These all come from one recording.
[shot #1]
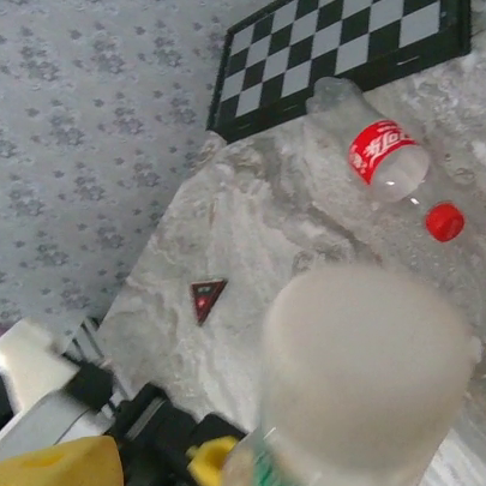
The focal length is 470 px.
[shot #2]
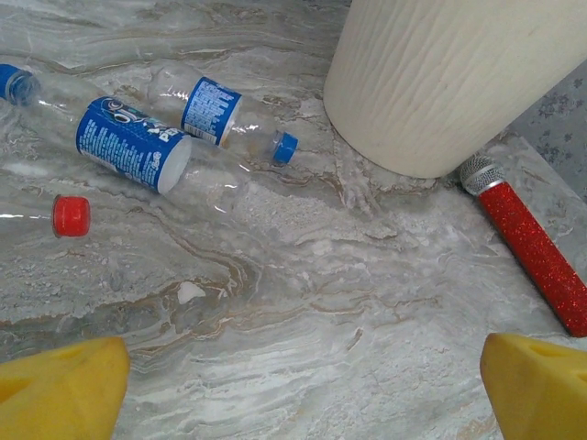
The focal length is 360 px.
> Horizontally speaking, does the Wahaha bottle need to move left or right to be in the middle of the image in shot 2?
right
